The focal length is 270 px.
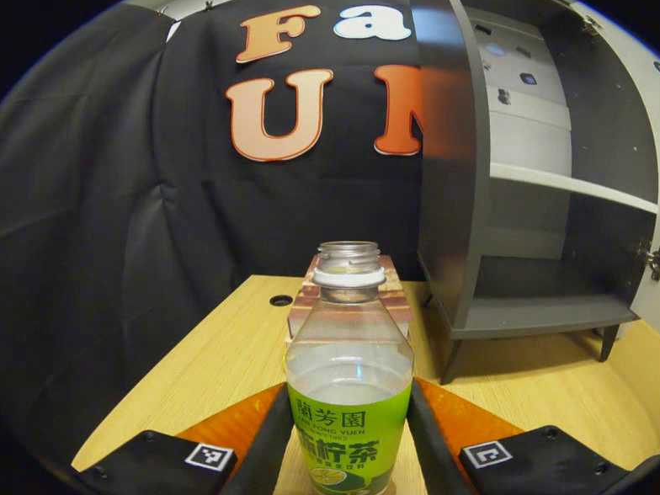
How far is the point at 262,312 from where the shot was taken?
1.800 ft

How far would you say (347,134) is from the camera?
633 mm

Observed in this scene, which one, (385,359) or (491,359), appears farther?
(491,359)

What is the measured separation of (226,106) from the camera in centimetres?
66.9

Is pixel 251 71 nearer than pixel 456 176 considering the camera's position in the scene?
No

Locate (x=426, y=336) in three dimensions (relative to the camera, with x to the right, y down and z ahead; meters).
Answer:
(0.173, 0.181, 0.439)

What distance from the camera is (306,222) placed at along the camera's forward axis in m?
0.722

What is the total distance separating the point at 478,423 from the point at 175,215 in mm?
862

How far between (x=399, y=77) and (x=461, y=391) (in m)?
0.791

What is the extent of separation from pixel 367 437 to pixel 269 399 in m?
0.053

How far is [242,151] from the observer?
2.264 feet

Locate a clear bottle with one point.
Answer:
(349, 412)

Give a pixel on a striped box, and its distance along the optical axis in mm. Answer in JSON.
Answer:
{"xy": [391, 294], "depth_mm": 372}

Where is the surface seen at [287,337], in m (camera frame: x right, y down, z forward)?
(-0.065, 0.150, 0.376)

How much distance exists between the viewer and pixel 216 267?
32.06 inches

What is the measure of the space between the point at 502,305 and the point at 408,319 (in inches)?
5.35

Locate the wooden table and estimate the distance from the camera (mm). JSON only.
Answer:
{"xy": [206, 361], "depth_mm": 386}

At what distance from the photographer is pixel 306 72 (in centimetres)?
59.7

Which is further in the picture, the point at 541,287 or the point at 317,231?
the point at 317,231

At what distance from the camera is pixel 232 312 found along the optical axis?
1.787 ft

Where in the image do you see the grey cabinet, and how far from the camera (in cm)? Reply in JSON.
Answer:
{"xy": [534, 316], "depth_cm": 26.5}
